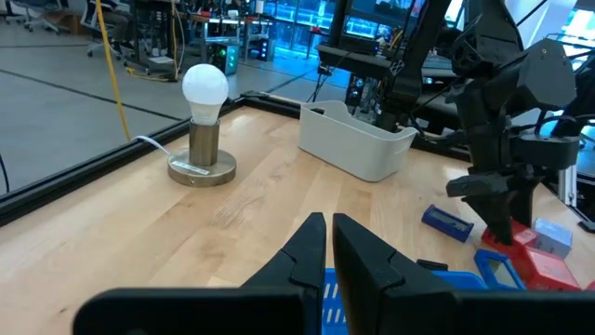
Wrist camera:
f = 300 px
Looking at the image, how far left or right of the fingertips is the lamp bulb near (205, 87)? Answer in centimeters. 13.0 cm left or so.
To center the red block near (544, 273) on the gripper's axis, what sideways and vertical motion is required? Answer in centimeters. The gripper should go 25.8 cm right and 16.2 cm down.
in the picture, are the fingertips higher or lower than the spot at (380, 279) In the picture, the fingertips appear higher than the spot at (380, 279).
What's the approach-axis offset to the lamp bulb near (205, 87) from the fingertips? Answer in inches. 11.7 in forward.
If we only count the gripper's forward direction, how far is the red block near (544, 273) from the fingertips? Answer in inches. It's 6.9 in.
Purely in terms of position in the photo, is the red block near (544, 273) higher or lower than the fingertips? In the photo, the red block near (544, 273) appears lower than the fingertips.
